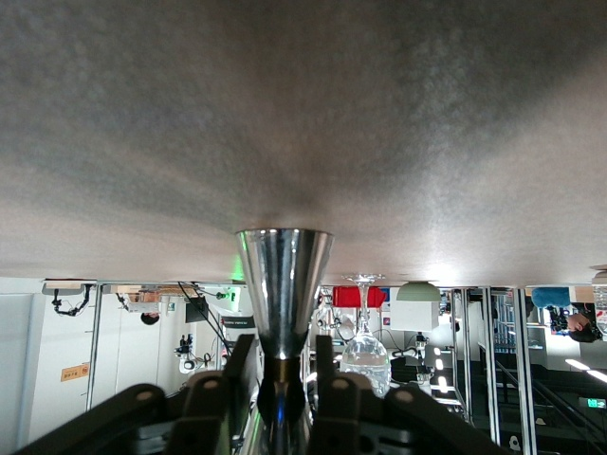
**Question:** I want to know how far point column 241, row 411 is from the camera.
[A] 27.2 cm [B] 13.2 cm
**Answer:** B

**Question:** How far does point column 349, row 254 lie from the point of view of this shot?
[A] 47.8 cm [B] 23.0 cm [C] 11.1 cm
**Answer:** B

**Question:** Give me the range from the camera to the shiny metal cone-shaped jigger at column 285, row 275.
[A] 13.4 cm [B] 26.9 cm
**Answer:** A

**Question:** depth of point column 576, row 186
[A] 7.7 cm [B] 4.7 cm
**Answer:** A

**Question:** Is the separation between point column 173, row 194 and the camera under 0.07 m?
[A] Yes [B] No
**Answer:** B

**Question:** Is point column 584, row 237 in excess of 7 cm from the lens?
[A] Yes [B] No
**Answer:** A

